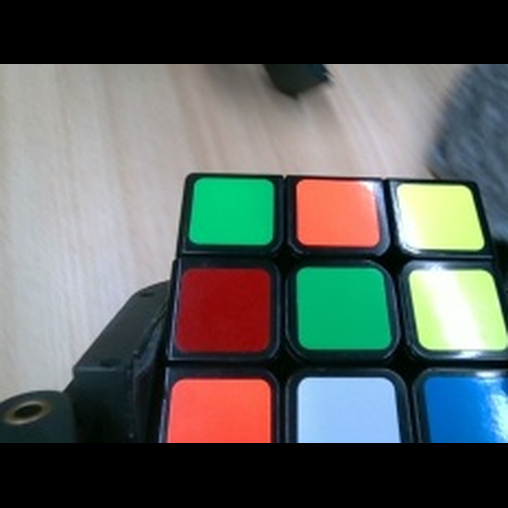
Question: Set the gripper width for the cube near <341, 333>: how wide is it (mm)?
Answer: A grasp on the cube near <341, 333> requires a jaw opening of about 18 mm.

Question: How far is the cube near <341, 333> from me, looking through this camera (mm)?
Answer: The cube near <341, 333> lies at roughly 81 mm from the camera.

